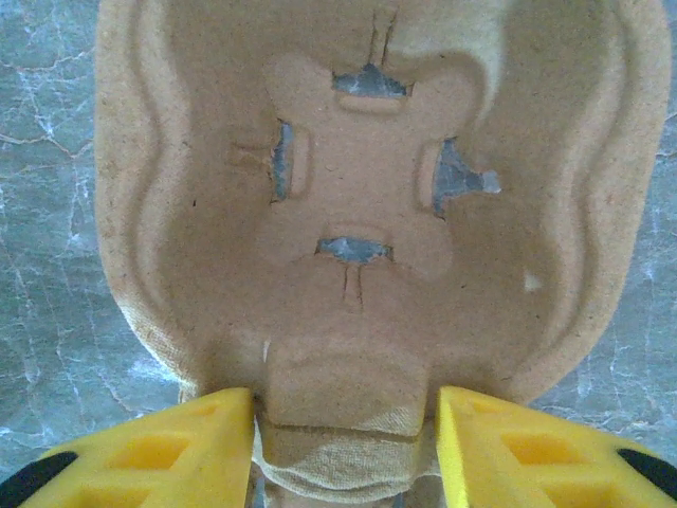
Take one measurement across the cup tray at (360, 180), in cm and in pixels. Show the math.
Actual size: about 10.4 cm
Opposite edges: (102, 253), (630, 253)
Apparent size = 630 - 102 = 528 px
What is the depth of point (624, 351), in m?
0.132
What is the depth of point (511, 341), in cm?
8.9
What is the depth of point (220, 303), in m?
0.095
